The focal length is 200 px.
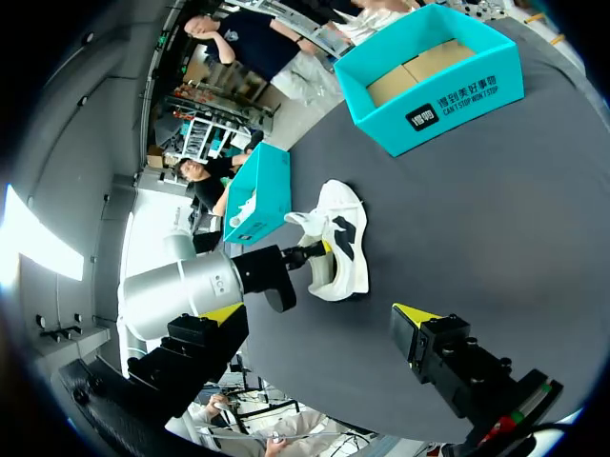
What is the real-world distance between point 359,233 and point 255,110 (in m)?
3.650

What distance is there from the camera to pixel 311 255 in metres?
0.371

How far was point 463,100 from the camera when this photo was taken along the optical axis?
0.226 meters

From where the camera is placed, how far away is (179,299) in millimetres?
199

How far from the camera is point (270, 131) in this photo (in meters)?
3.075

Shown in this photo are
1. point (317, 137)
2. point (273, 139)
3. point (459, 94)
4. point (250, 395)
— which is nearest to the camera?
point (459, 94)

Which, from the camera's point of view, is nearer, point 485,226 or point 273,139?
point 485,226

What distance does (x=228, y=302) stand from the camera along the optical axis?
24.6 centimetres

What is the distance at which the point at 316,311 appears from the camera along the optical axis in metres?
0.522

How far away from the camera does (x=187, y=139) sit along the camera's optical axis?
2.776m

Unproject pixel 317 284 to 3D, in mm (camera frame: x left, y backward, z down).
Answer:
(5, -418, 106)

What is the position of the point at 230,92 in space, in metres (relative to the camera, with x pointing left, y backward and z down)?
(1.639, -2.704, -2.587)

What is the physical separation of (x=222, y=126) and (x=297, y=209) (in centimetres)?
314.3

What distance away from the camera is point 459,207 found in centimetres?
28.9

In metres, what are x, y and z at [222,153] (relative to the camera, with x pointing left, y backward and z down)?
(2.029, -3.574, -1.681)

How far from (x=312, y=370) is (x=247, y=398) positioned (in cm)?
210.2

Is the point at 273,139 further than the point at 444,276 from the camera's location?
Yes

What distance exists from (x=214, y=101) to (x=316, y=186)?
10.658 feet

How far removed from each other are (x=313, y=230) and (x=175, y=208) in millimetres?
4835

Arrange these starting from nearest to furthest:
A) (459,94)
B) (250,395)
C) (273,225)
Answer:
(459,94)
(273,225)
(250,395)

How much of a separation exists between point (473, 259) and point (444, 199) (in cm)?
12.1

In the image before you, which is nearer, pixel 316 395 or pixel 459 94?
pixel 459 94

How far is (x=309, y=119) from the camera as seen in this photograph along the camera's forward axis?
2220 mm
